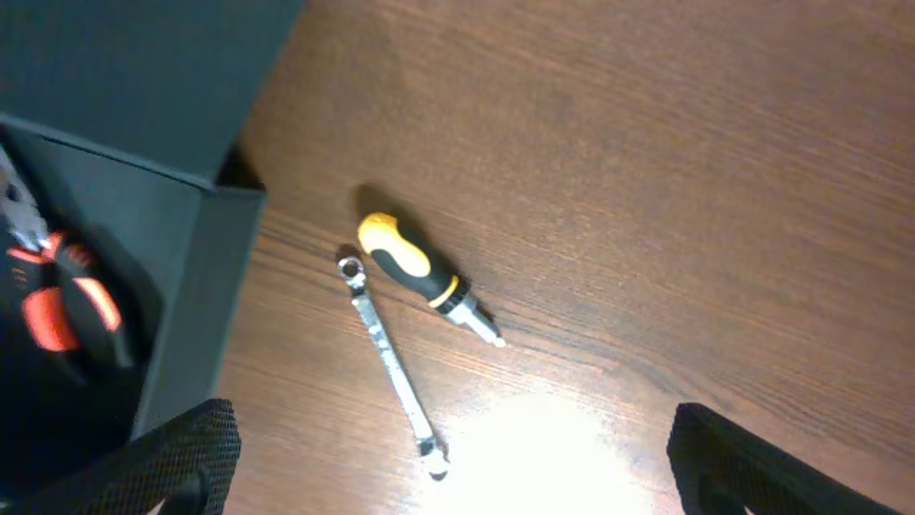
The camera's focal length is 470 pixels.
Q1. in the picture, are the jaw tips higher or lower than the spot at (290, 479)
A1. Higher.

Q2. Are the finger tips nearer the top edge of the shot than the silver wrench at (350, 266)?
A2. No.

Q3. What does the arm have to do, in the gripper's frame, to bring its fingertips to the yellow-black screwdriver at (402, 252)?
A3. 3.1 cm to the left, 4.0 cm down, 17.6 cm forward.

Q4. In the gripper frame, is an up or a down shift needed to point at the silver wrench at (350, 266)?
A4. Down.

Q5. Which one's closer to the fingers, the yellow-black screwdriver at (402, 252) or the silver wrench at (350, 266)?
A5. The yellow-black screwdriver.

